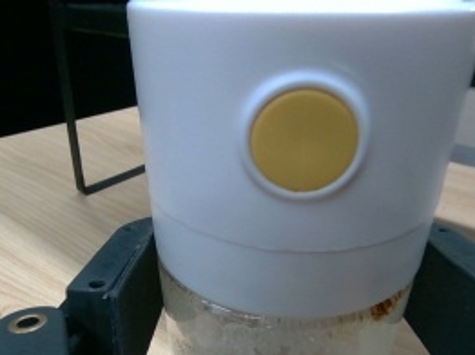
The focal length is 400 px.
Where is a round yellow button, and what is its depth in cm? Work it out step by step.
Location: (303, 140)
Opposite edges: (251, 140), (358, 140)
Size in pixels = 358 - 251 = 107 px
Real size ~ 1.5 cm
Depth = focal length * real size / size in pixels = 400 * 1.5 / 107 = 5.6 cm
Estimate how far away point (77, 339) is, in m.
0.07
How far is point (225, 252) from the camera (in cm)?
6.4
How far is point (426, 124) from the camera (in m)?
0.06
